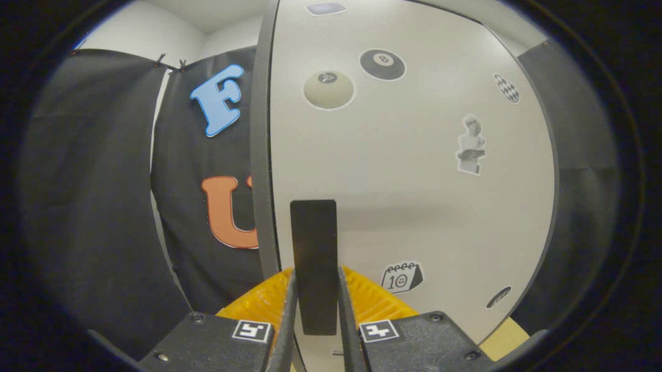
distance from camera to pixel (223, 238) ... 76.6 cm.
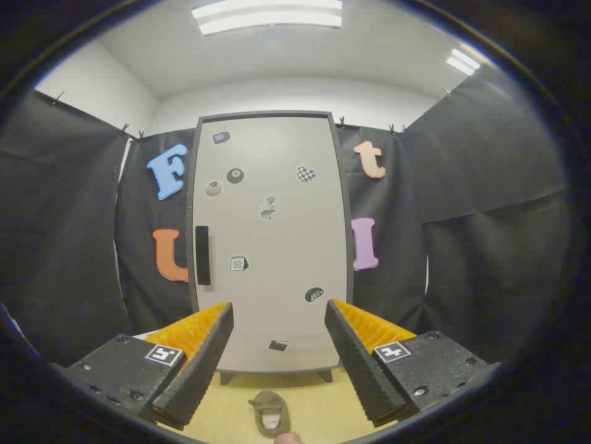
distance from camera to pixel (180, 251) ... 97.2 cm.
